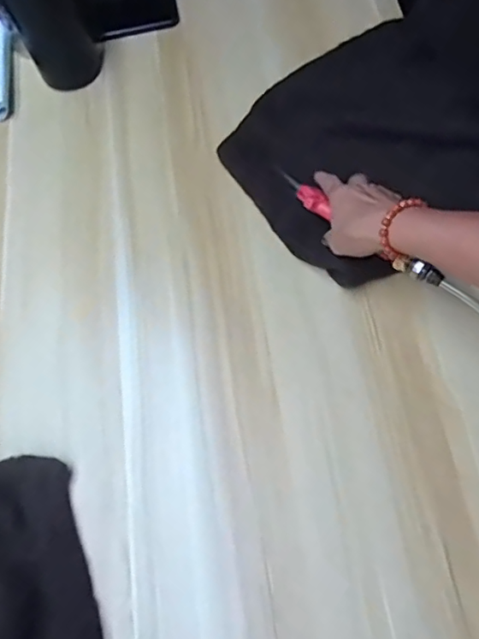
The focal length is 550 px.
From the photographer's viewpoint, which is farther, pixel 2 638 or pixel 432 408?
pixel 432 408

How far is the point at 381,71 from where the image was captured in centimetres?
64.6

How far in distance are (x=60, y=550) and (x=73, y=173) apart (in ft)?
1.452

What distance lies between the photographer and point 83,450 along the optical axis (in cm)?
54.6

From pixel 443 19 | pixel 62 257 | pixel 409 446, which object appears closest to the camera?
pixel 409 446

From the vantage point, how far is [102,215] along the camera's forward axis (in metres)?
0.672

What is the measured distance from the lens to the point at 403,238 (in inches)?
18.18

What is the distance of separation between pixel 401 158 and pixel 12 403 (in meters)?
0.498

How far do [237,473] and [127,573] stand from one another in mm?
130

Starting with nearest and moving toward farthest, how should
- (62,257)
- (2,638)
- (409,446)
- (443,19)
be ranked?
1. (2,638)
2. (409,446)
3. (62,257)
4. (443,19)

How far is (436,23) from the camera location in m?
0.749

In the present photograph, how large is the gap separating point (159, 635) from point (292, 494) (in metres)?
0.162

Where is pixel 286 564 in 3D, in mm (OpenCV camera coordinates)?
(42, 215, 492)

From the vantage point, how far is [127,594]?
49.4cm

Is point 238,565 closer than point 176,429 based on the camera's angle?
Yes

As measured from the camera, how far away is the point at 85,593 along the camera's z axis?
0.495 m

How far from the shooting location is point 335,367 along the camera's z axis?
562 millimetres

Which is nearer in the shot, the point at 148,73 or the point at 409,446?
the point at 409,446

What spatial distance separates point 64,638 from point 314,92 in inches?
23.79

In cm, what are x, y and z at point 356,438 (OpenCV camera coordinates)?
(11.3, 11.5, 53.7)

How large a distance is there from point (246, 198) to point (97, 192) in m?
0.191

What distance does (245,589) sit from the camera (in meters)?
0.488

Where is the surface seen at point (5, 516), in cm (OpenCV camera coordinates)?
(-21.0, 17.6, 50.4)
